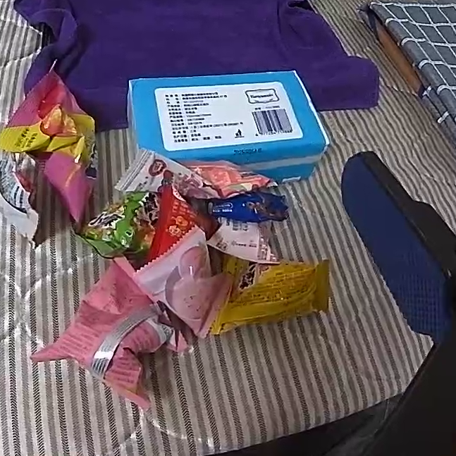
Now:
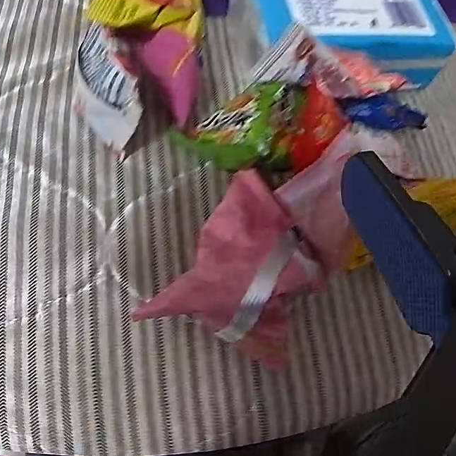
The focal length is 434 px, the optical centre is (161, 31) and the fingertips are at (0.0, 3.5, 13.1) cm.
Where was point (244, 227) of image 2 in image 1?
[114, 300]
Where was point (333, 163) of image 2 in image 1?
[180, 255]
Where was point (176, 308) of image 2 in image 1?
[59, 354]
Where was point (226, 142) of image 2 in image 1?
[99, 237]
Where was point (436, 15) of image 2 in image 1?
[308, 118]
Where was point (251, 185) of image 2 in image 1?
[123, 269]
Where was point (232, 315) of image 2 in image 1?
[91, 361]
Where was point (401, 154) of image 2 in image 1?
[259, 243]
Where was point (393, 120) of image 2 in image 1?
[256, 214]
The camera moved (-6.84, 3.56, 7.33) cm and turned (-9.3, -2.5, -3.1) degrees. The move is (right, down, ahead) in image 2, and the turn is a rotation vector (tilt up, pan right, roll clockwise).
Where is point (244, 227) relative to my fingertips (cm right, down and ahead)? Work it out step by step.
Same point in image 1: (114, 300)
Lens distortion: too large to triangulate
Depth ≈ 19.4 cm
Right of the camera ≈ 4.1 cm
Down from the camera ≈ 9.6 cm
Offset = (right, down, depth) - fingertips = (4.1, 9.6, 19.4) - (0.0, 3.5, 13.1) = (4.1, 6.1, 6.3) cm
Would the fingertips close on that exact spot? no
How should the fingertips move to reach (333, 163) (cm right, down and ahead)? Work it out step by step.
Same point in image 1: (180, 255)
Lens distortion: too large to triangulate
Depth ≈ 19.9 cm
Right of the camera ≈ 8.6 cm
Down from the camera ≈ 6.7 cm
Offset = (right, down, depth) - fingertips = (8.6, 6.7, 19.9) - (0.0, 3.5, 13.1) = (8.6, 3.2, 6.8) cm
Would the fingertips close on that exact spot? no
